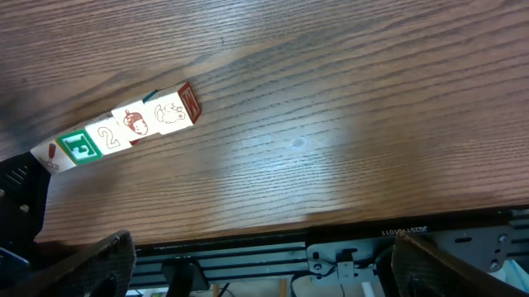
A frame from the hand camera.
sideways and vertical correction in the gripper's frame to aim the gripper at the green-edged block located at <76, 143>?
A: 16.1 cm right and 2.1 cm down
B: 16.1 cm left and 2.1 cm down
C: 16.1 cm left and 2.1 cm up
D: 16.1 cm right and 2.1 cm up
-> B
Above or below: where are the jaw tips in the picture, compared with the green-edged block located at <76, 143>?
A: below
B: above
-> A
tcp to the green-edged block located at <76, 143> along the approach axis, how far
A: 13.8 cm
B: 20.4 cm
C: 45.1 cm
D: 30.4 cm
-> A
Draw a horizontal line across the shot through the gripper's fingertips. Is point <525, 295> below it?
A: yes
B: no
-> A
